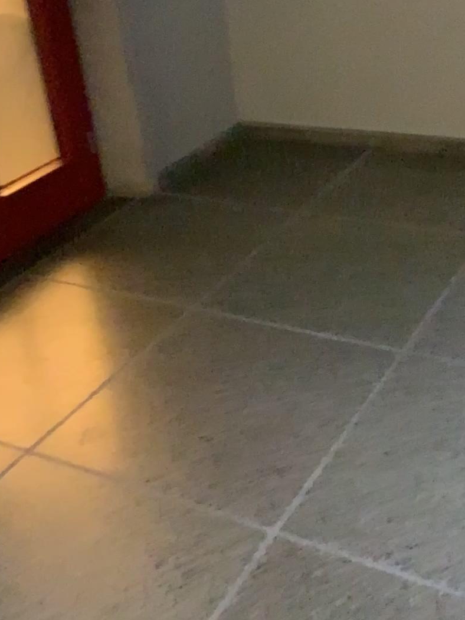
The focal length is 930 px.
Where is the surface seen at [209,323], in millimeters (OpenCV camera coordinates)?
(-68, 38, 2712)

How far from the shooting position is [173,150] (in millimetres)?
3808

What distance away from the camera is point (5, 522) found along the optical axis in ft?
6.76

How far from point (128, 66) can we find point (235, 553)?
2047mm

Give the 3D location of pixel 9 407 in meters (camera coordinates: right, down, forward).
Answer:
(-0.57, 0.25, 2.44)

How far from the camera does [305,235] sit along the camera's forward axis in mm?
3158

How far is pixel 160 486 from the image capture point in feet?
6.92

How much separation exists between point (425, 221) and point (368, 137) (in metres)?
0.80

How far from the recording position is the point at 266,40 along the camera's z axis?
12.6 ft

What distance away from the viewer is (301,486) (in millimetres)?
2059

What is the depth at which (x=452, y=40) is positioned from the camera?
3.43 meters

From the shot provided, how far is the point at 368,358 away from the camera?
2468 millimetres

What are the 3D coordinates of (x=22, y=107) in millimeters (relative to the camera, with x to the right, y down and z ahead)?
(-734, -712, 3241)

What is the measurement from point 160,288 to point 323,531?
119 centimetres

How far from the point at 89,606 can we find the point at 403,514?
2.14 ft

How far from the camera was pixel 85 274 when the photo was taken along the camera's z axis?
306 cm
